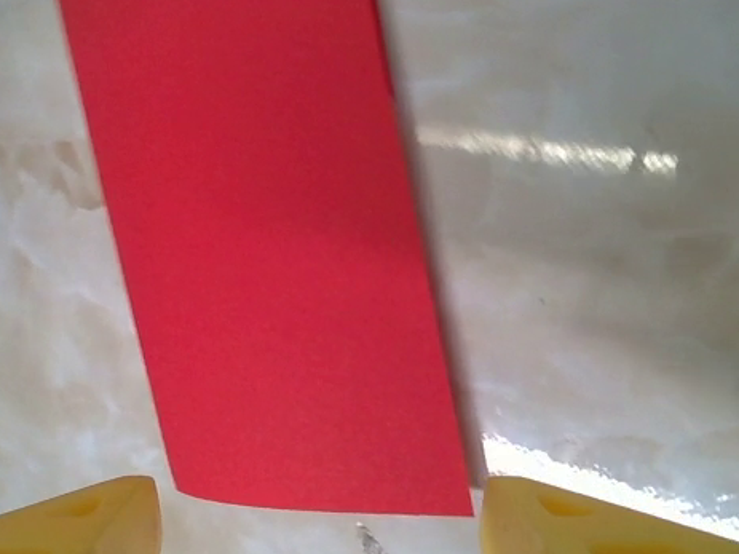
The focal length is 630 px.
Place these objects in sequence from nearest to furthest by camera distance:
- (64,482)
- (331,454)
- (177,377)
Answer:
(331,454) < (177,377) < (64,482)

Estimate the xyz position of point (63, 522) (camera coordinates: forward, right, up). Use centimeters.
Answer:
(7.2, -3.7, -2.9)

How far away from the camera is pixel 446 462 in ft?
0.468

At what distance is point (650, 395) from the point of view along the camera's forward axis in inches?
4.75

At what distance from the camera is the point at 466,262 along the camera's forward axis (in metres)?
0.132

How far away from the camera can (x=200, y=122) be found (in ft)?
0.514

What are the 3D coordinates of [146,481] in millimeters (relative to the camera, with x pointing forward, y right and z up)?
(87, -32, -29)

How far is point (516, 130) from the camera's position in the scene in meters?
0.122

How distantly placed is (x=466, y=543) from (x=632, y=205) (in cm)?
8.3

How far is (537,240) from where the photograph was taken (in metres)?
0.125

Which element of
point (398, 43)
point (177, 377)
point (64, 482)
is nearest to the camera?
point (398, 43)

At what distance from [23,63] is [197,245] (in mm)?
86

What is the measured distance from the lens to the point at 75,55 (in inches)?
6.81

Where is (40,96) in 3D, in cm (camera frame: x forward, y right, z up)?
(18.3, -10.1, 5.5)

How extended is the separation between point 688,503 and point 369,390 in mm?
67

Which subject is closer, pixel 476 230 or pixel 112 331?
pixel 476 230

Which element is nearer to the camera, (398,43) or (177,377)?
(398,43)

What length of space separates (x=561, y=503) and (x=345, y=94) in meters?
0.093

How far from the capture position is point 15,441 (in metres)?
0.226

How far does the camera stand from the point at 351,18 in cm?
13.3

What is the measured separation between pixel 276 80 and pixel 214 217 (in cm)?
3.9

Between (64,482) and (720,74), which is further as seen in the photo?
(64,482)
